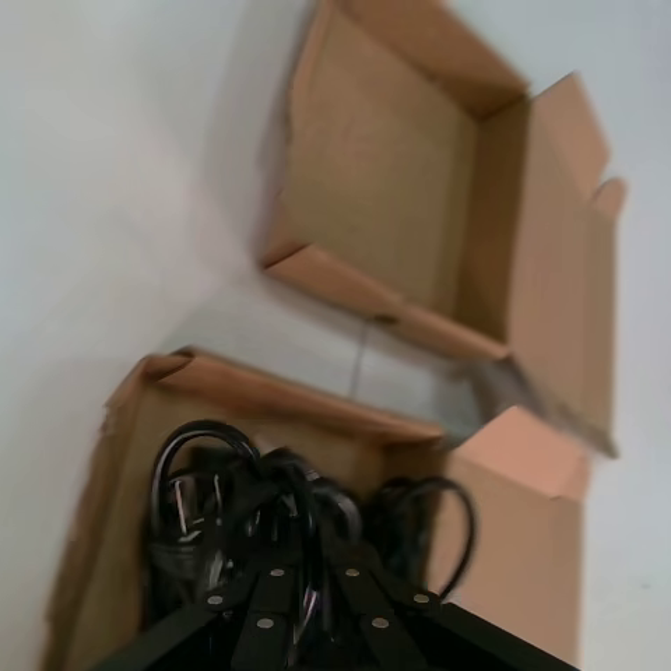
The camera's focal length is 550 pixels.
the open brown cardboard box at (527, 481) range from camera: 40.4 centimeters
